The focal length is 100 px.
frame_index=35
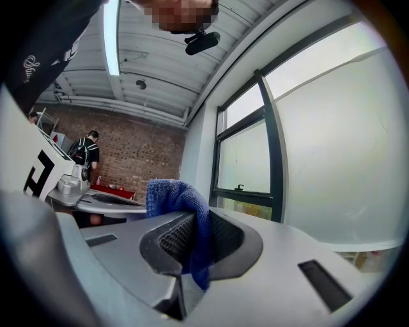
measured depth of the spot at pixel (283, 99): 63.1 centimeters.
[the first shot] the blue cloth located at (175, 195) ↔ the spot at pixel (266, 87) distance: 124.4 centimeters.
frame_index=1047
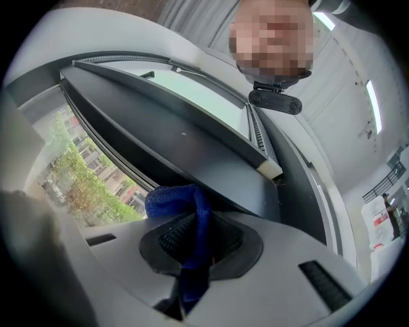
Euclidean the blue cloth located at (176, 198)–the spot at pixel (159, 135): 6.9 centimeters.
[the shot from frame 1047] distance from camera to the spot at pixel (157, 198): 9.4 centimeters.
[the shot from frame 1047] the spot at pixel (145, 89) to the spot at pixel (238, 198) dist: 20.5 centimeters.
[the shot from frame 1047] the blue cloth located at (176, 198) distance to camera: 9.4 centimeters.
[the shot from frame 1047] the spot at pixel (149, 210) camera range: 9.3 centimeters.
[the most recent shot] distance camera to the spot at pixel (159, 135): 9.7 centimeters.
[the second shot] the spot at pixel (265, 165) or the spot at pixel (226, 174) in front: The spot at pixel (226, 174).
